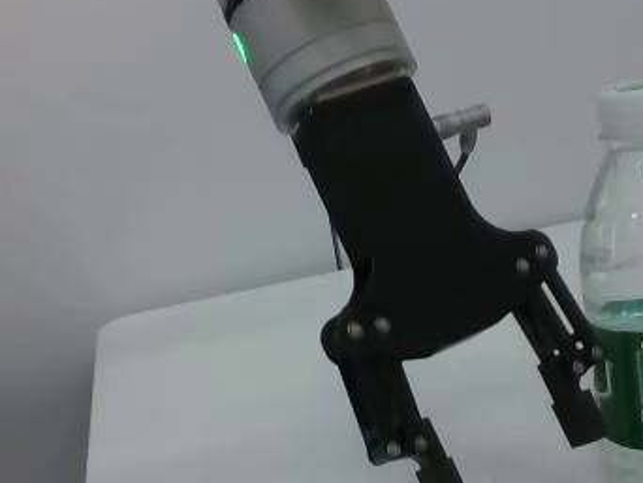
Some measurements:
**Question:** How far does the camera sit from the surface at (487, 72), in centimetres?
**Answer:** 91.7 centimetres

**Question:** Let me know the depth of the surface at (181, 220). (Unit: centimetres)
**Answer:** 91.0 centimetres

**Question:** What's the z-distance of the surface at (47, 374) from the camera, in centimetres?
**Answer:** 92.0 centimetres

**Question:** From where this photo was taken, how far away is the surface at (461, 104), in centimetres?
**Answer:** 92.0 centimetres

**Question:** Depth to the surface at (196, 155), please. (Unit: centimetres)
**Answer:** 90.0 centimetres

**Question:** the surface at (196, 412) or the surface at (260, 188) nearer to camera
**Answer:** the surface at (196, 412)

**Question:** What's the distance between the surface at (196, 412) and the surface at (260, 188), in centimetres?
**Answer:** 27.8 centimetres

